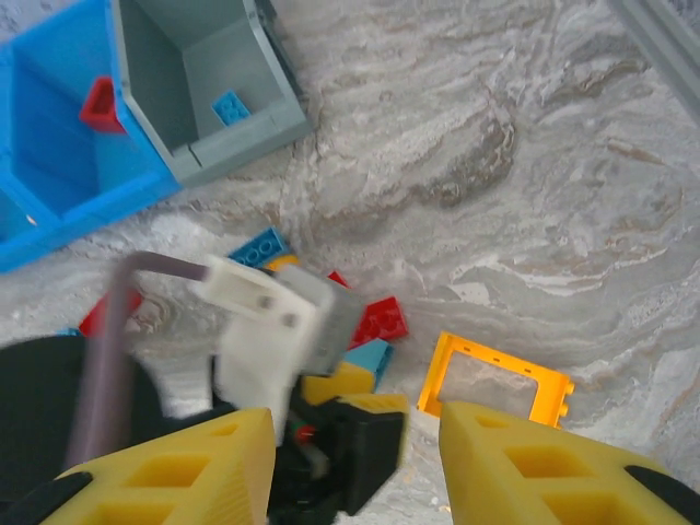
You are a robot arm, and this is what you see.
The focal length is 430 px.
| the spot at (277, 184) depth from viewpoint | 46.7 cm. |
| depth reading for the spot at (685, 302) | 32.4 cm. |
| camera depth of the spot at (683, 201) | 34.6 cm. |
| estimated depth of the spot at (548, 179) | 38.3 cm. |
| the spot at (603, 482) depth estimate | 5.9 cm. |
